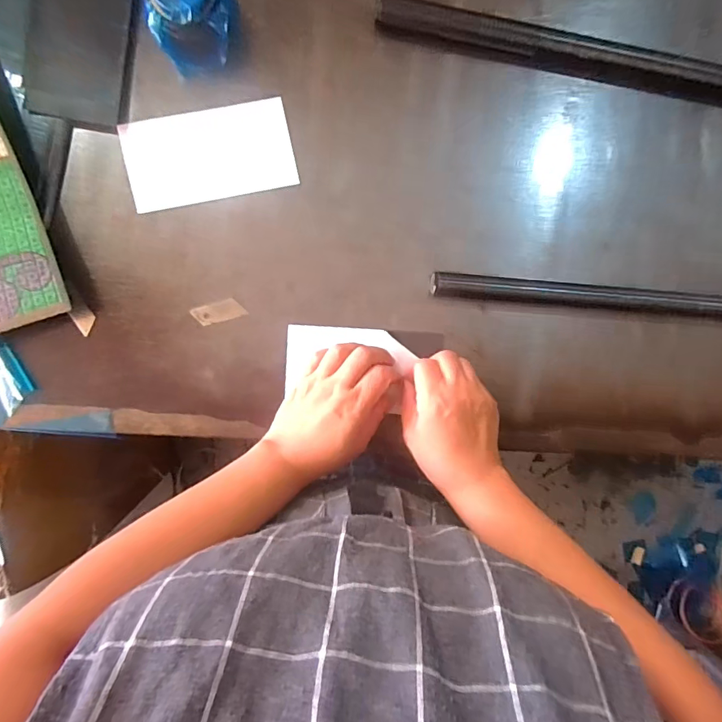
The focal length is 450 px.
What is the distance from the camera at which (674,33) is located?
0.432 m

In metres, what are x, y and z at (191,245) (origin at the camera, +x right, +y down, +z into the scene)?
(-0.160, -0.109, 0.428)

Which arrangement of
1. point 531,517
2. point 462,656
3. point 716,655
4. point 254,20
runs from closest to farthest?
1. point 462,656
2. point 531,517
3. point 254,20
4. point 716,655

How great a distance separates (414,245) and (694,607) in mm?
1478

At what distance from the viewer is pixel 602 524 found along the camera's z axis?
1.296 metres

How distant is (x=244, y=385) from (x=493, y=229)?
288 millimetres

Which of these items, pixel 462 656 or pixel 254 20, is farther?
pixel 254 20

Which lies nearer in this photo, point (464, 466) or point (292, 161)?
point (464, 466)

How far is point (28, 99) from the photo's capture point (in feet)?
1.315

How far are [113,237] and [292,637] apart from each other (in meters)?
0.385

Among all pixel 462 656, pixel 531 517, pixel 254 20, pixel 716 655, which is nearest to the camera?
pixel 462 656

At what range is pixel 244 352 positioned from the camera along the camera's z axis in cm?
43.5

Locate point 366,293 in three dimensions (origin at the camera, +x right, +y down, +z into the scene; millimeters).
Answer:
(5, -65, 435)

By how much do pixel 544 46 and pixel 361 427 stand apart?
393 millimetres

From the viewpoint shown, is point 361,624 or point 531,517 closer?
point 361,624

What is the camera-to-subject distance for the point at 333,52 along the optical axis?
16.43 inches

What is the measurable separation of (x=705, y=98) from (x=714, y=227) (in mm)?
123

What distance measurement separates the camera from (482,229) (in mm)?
440

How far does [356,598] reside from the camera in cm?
20.3

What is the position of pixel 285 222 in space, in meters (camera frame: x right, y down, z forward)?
(-0.071, -0.132, 0.428)

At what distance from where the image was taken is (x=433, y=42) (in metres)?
0.414

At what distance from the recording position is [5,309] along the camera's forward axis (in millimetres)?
386

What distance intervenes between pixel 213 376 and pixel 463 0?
0.420 metres
